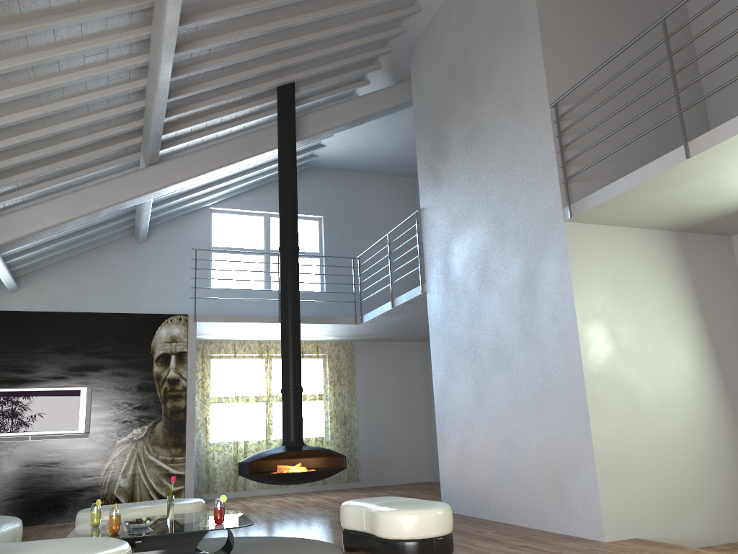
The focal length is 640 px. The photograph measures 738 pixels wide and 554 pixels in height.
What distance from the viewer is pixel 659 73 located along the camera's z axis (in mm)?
6199

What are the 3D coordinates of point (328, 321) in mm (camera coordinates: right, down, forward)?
(-611, 665, 9591)

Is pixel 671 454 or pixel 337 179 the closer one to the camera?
pixel 671 454

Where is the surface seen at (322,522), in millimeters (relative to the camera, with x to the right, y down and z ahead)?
(-481, 2541, 6618)

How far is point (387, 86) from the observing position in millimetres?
9340

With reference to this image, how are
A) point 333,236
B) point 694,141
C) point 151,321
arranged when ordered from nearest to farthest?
1. point 694,141
2. point 151,321
3. point 333,236

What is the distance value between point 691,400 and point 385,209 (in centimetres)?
776

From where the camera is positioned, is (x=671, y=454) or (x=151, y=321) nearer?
(x=671, y=454)

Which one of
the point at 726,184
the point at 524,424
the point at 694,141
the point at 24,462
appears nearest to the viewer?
the point at 694,141

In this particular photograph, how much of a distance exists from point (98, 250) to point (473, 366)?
6.68 meters

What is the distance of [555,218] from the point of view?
214 inches

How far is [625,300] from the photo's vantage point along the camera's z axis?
5.36m

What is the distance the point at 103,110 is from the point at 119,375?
142 inches

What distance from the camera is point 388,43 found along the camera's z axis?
8.33 meters

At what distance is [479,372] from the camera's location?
647cm

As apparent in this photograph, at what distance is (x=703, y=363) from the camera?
550 centimetres

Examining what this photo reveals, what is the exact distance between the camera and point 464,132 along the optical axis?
698 centimetres

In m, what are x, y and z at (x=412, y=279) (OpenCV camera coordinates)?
(0.83, 0.05, 12.20)

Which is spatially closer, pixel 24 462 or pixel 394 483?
pixel 24 462

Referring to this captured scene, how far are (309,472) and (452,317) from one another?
2.24m

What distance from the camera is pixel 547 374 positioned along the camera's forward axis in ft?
17.9

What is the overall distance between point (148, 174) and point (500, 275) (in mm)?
4275

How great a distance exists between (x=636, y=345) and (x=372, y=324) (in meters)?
5.05
